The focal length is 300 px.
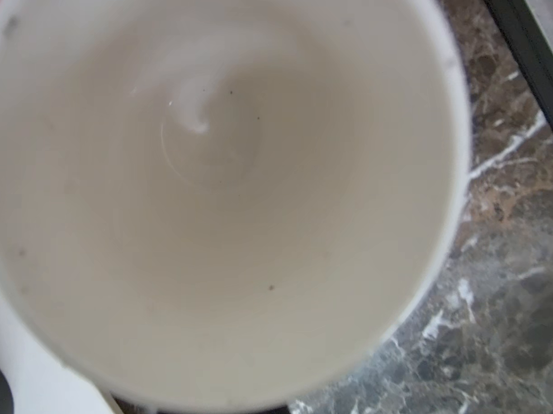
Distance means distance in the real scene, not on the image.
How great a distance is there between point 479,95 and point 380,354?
0.558 feet

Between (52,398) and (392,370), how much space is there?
23.8cm

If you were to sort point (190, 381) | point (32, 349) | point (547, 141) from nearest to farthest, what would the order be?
point (190, 381) < point (32, 349) < point (547, 141)

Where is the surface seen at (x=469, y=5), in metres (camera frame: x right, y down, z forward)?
(0.117, -0.119, 0.206)

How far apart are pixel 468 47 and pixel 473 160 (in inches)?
2.61

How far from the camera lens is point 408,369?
22.8 cm

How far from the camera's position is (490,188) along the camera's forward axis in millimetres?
220

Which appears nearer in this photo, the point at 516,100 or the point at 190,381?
the point at 190,381

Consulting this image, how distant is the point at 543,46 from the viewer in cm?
23.3

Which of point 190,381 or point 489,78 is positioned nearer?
point 190,381

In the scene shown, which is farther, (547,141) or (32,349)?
(547,141)

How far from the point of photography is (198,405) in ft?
0.20

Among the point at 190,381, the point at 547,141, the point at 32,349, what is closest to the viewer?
the point at 190,381

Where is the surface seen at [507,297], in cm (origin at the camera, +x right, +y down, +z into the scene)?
(14.6, 5.4, 23.0)

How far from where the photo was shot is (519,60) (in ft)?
0.73

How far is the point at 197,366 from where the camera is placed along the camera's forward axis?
0.227 ft

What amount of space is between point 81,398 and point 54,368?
28mm

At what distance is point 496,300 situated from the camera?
0.23 m

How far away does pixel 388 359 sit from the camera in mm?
226

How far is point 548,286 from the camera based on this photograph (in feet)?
0.76

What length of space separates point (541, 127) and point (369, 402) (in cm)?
20.0

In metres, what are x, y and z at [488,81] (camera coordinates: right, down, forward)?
(0.130, -0.075, 0.212)
